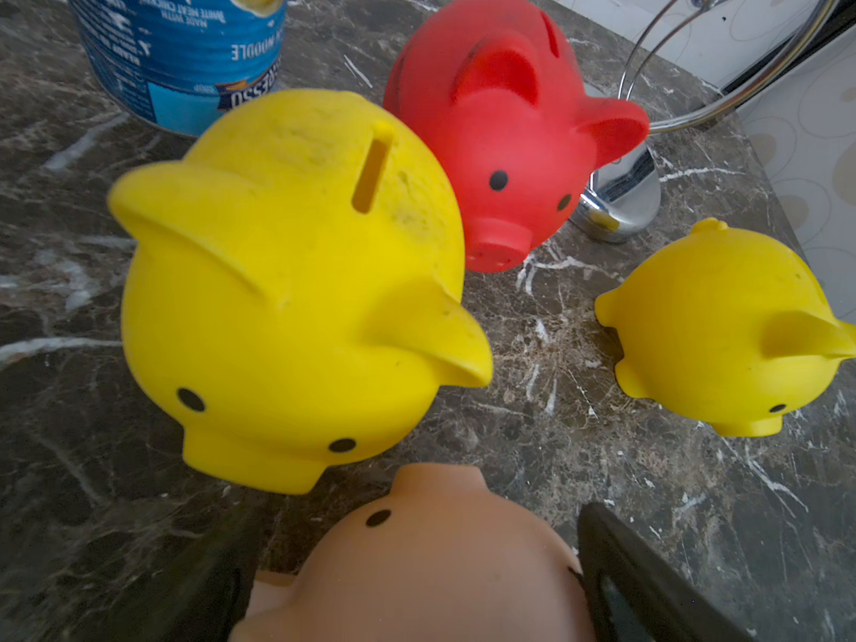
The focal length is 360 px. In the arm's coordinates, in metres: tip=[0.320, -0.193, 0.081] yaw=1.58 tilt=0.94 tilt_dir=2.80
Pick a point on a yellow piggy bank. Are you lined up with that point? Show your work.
Yellow piggy bank: at (295, 289)
Spot straight below the gripper: (344, 506)
Offset right in the picture ≈ -0.040 m
Offset up in the picture ≈ 0.045 m
Picture right, in the arm's axes = (cos(yaw), sin(yaw)) = (cos(1.58), sin(1.58)) = (-0.009, 1.000)
Picture up, in the arm's axes = (-sin(yaw), cos(yaw)) = (-1.000, -0.009)
Move = offset right * picture right + offset up * picture up = -0.040 * (-0.009, 1.000) + 0.045 * (-1.000, -0.009) = (-0.045, -0.040) m
Goal = tip + move = (0.320, -0.193) + (-0.045, -0.040) = (0.275, -0.233) m
Length of the move = sqrt((-0.045)^2 + (-0.040)^2) = 0.060 m
Lined up (within 0.02 m)? 0.060 >= 0.02, so no
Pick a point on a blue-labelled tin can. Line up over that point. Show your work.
Blue-labelled tin can: at (178, 56)
Spot straight below the gripper: (344, 506)
Offset right in the picture ≈ -0.091 m
Offset up in the picture ≈ 0.156 m
Picture right, in the arm's axes = (cos(yaw), sin(yaw)) = (cos(1.58), sin(1.58)) = (-0.009, 1.000)
Picture up, in the arm's axes = (-sin(yaw), cos(yaw)) = (-1.000, -0.009)
Move = offset right * picture right + offset up * picture up = -0.091 * (-0.009, 1.000) + 0.156 * (-1.000, -0.009) = (-0.155, -0.092) m
Goal = tip + move = (0.320, -0.193) + (-0.155, -0.092) = (0.165, -0.285) m
Length of the move = sqrt((-0.155)^2 + (-0.092)^2) = 0.180 m
Lined up already (within 0.02 m)? 0.180 >= 0.02, so no
